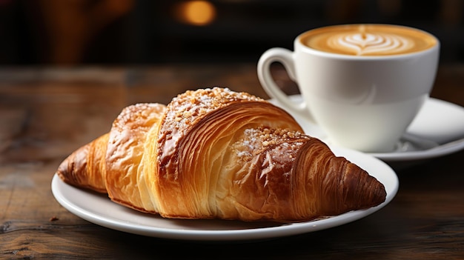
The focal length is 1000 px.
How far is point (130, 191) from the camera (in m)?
0.53
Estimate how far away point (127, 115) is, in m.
0.56
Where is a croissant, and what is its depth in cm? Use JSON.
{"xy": [219, 163], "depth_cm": 52.0}
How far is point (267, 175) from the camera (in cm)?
50.9
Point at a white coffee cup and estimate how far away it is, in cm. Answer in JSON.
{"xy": [356, 81], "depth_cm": 62.8}
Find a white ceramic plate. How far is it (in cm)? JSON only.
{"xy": [211, 229], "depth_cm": 51.4}
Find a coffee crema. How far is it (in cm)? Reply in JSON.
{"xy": [368, 39], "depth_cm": 65.5}
